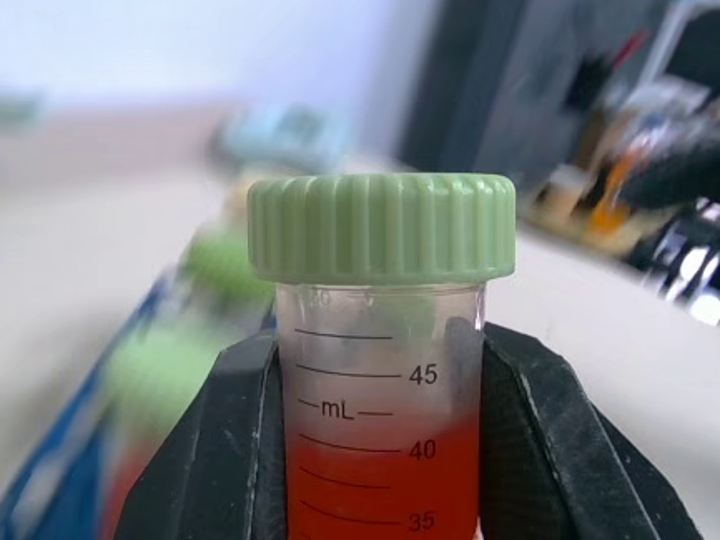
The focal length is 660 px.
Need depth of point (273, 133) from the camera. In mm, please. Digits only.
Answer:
675
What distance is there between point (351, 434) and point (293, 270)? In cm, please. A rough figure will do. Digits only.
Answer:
2
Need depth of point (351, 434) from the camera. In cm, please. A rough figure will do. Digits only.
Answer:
8
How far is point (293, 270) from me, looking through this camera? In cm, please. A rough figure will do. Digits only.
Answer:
8
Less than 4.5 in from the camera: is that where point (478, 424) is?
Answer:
yes
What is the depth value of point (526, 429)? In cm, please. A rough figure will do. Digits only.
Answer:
7
